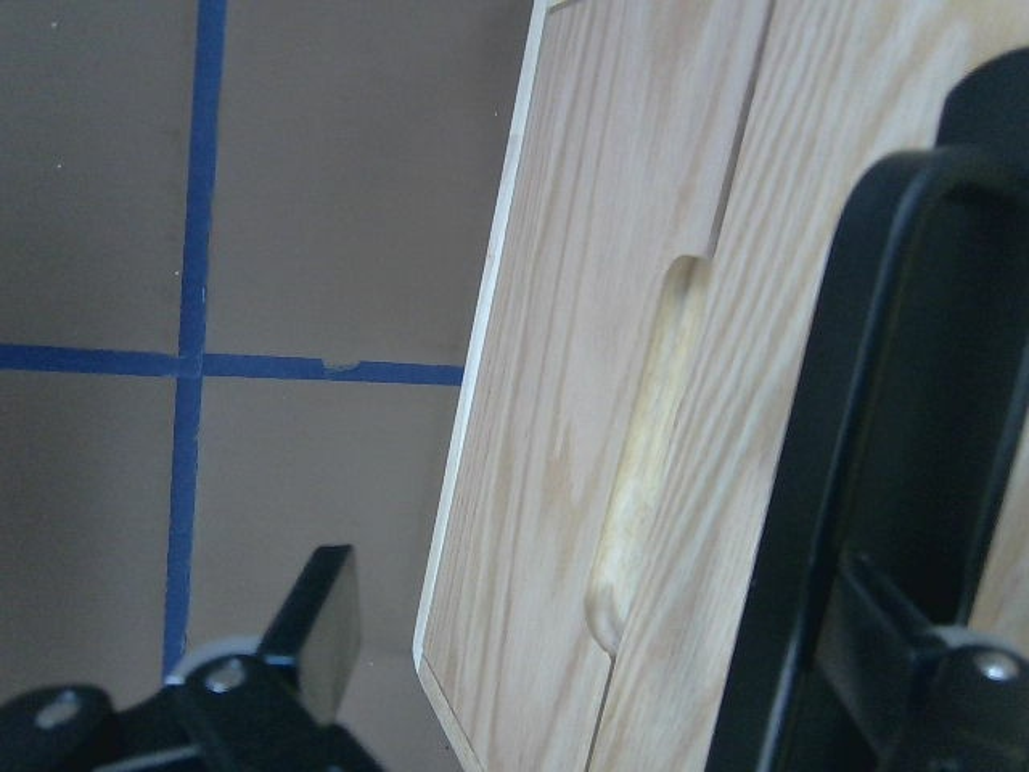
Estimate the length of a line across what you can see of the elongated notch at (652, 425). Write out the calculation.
Physical span ≈ 12.2 cm
Endpoints: (598, 641), (695, 256)
Apparent span = √((695 − 598)² + (641 − 256)²) = 397 px
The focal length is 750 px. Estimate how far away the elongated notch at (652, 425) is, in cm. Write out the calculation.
Depth = focal length × physical span ÷ apparent span = 750 × 12.2 ÷ 397 = 23.0 cm
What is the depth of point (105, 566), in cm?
31.8
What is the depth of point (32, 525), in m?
0.30
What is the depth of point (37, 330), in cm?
28.6
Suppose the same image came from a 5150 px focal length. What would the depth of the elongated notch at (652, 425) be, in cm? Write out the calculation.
Depth = focal length × physical span ÷ apparent span = 5150 × 12.2 ÷ 397 = 158.3 cm
